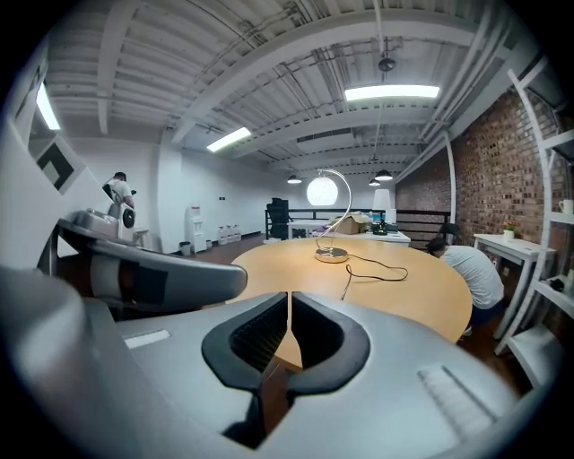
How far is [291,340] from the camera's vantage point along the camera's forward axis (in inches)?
7.76

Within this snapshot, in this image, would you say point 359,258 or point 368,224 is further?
point 368,224

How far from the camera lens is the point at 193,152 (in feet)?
9.579

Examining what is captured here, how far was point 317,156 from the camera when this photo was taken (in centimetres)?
432.6

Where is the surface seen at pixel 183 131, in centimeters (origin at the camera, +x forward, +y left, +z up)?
(197.2, 212.0, 192.1)

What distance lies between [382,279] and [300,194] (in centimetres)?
511.3

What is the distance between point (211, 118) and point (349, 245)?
3.395 m

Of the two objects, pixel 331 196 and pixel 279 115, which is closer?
pixel 331 196

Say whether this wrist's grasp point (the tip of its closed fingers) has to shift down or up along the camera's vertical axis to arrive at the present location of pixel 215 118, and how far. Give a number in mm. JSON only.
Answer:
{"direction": "up", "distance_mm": 2321}

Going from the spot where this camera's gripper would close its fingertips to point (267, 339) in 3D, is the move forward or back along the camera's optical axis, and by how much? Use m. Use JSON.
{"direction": "back", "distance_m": 0.032}

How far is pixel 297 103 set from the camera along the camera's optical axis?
203.0cm

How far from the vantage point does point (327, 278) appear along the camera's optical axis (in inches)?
16.64

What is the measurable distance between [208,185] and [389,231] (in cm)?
418.2

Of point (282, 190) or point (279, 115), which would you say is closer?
point (279, 115)

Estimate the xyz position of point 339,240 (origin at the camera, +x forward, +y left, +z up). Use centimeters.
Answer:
(94.2, -37.0, -10.5)

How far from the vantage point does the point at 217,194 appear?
3719 millimetres

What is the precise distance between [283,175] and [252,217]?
220.7cm

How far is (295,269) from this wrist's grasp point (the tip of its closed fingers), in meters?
0.413

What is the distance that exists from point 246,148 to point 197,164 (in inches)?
56.18

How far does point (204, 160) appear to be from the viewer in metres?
3.250

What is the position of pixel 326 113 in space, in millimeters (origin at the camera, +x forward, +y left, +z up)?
(2310, -793, 2391)

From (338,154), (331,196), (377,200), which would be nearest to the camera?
(331,196)

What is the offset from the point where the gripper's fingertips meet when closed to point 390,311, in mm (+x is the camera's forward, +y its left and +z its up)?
(129, -242, -143)

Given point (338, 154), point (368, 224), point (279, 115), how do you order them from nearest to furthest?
point (368, 224), point (279, 115), point (338, 154)

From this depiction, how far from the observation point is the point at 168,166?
7.499 feet

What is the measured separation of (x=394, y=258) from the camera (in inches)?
21.09

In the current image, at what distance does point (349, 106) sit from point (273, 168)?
3747mm
